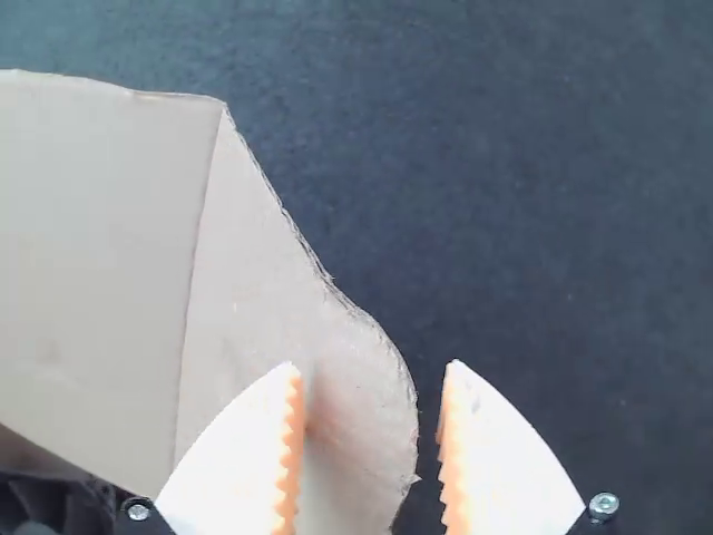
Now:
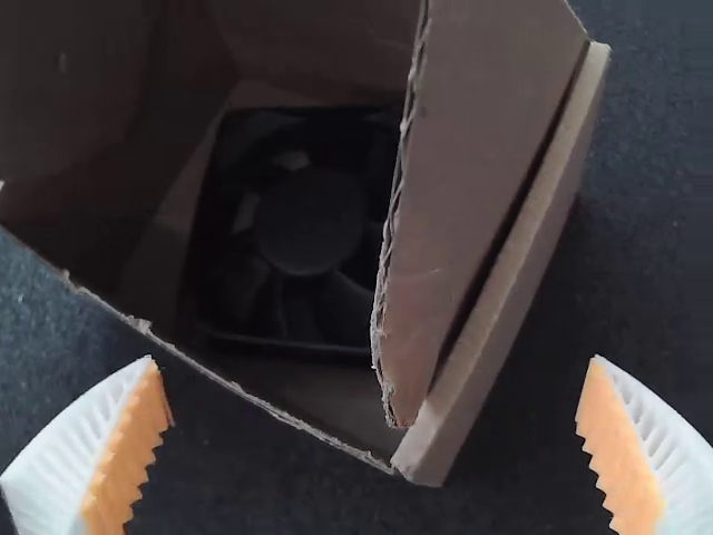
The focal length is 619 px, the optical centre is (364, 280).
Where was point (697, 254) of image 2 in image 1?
out of view
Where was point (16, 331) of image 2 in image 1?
out of view
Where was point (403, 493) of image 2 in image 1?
out of view
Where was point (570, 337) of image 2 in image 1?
out of view
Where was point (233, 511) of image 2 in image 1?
out of view
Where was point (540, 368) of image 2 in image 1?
out of view
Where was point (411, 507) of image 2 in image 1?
out of view
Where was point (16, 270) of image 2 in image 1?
out of view
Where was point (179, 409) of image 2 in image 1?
out of view
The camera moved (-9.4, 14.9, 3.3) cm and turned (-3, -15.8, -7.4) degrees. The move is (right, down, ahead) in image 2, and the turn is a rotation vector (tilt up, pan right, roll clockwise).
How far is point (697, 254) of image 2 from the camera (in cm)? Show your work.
In image 1: out of view, so can't triangulate
Depth ≈ 21.4 cm
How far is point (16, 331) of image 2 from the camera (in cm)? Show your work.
In image 1: out of view, so can't triangulate
Depth ≈ 27.0 cm
